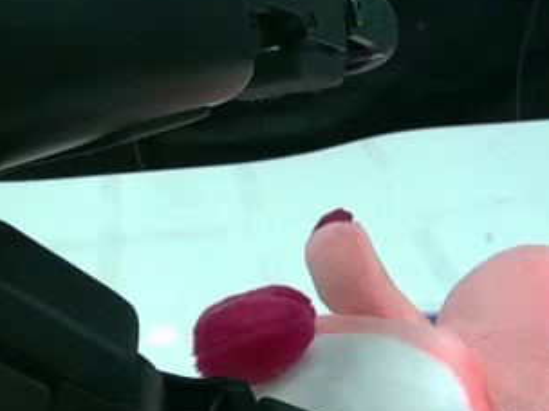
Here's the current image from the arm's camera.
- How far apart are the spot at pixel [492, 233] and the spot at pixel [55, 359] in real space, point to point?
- Somewhere around 37.3 cm.
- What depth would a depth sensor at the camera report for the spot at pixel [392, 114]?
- The depth is 82.5 cm.
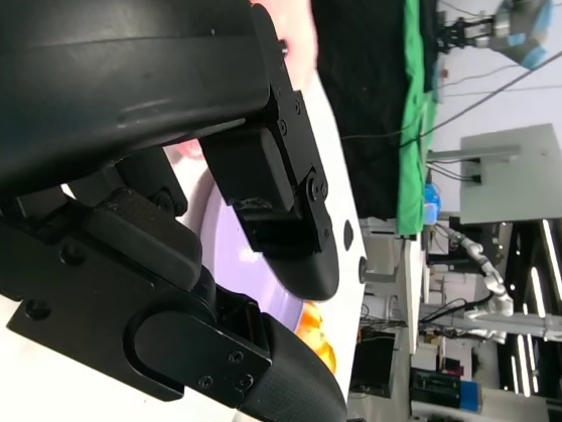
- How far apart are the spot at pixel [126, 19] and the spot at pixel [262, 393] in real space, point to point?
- Somewhere around 8.0 cm.
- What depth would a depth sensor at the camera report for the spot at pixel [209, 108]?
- The depth is 7.6 cm.
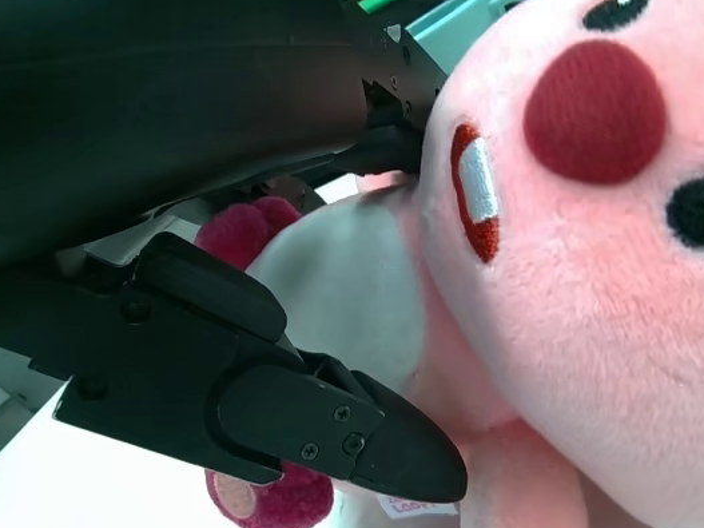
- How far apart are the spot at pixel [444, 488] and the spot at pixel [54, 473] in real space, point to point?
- Somewhere around 34.2 cm.
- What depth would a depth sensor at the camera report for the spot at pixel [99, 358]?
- The depth is 7.6 cm.
